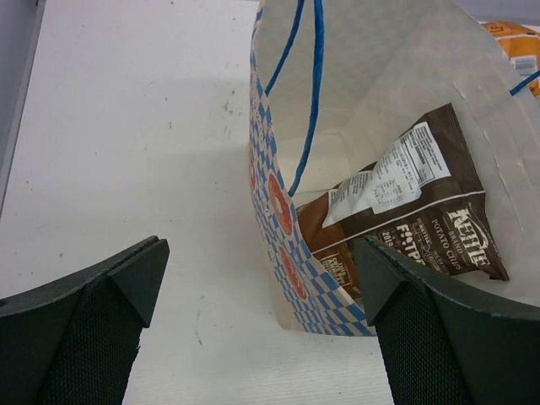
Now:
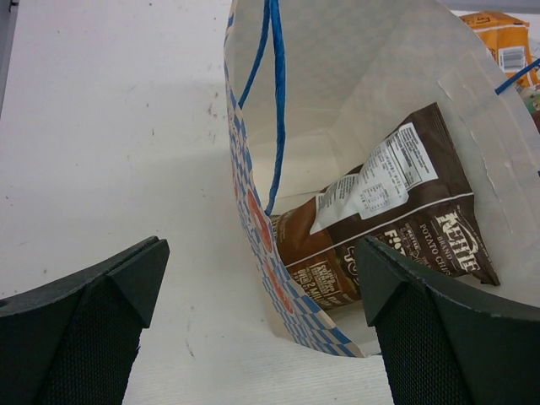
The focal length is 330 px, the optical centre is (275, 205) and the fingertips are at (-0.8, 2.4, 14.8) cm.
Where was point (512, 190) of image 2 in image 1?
[523, 188]
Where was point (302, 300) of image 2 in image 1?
[321, 278]
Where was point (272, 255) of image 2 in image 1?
[291, 237]
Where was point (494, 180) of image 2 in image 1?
[506, 179]
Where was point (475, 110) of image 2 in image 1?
[489, 111]
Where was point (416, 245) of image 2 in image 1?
[427, 239]
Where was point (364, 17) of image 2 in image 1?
[385, 18]
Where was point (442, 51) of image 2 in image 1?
[459, 53]
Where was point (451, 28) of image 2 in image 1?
[469, 30]
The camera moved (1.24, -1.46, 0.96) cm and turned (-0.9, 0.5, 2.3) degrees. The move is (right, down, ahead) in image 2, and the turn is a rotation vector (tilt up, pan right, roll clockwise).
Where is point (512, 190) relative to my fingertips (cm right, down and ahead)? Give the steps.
Match in image 1: (523, 188)
Lens distortion: small
With the camera's turn undone = (523, 188) rotated by (0.9, -0.5, -2.3) degrees = (518, 173)
Parallax in y = 173 - 190 = -17 px
Pixels from centre = 173 - 205 = -32 px
Depth = (focal length * move down - pixels from centre * move ahead) / parallax = (330 * (-1.46) - (-32) * 0.96) / (-17) = (-481.8 - (-30.72)) / (-17) = -451.08 / (-17) = 26.5 cm
Right of the camera: about 19.3 cm
Down from the camera: about -1.2 cm
From the fingertips = (right, down, depth) - fingertips = (19.3, -1.2, 26.5) - (-0.8, 2.4, 14.8) = (20.1, -3.6, 11.7) cm
If I closed now, would that point be between the fingertips? no
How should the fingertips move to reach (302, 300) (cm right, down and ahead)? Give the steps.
Match in image 1: (321, 278)
Lens distortion: small
With the camera's turn undone = (321, 278) rotated by (0.9, -0.5, -2.3) degrees = (321, 271)
Parallax in y = 271 - 300 = -29 px
Pixels from centre = 271 - 205 = 66 px
Depth = (focal length * move down - pixels from centre * move ahead) / parallax = (330 * (-1.46) - 66 * 0.96) / (-29) = (-481.8 - 63.36) / (-29) = -545.16 / (-29) = 18.8 cm
Right of the camera = (x - centre x) * depth / focal length = (302 - 275) * 18.8 / 330 = 1.5 cm
Down from the camera = (y - centre y) * depth / focal length = (300 - 205) * 18.8 / 330 = 5.4 cm
From the fingertips = (right, down, depth) - fingertips = (1.5, 5.4, 18.8) - (-0.8, 2.4, 14.8) = (2.3, 3.0, 4.0) cm
If I closed now, would that point be between the fingertips? no
